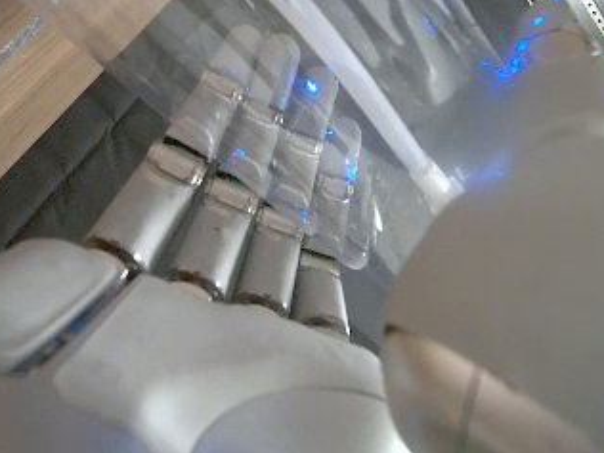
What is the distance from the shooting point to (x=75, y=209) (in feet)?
1.707

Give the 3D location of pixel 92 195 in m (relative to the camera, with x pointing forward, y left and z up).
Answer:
(0.529, 0.263, 0.036)

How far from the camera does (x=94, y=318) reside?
0.067m

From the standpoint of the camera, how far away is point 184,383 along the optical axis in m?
0.064

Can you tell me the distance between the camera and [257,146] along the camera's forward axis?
0.113 metres

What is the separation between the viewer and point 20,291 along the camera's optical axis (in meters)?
0.064

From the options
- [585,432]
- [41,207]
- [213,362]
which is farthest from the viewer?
[41,207]

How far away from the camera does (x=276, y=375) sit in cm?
7.1

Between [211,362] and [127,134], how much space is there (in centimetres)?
54.0

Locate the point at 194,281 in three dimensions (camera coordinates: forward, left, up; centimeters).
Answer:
(9.4, 2.4, -1.1)

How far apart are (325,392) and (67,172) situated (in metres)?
0.537

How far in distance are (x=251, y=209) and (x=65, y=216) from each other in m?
0.488

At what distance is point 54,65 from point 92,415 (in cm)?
39.1

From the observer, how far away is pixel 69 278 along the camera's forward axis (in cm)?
6.9

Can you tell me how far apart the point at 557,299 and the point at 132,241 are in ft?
0.239

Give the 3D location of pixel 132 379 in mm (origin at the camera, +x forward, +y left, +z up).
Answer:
(61, 24, -20)

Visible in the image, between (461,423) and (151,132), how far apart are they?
1.880 ft

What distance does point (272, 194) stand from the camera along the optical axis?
0.115 metres

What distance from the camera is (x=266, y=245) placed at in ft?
0.365

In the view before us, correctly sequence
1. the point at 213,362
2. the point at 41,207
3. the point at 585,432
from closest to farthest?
the point at 585,432
the point at 213,362
the point at 41,207

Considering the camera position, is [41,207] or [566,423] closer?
[566,423]

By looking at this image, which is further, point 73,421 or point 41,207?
point 41,207
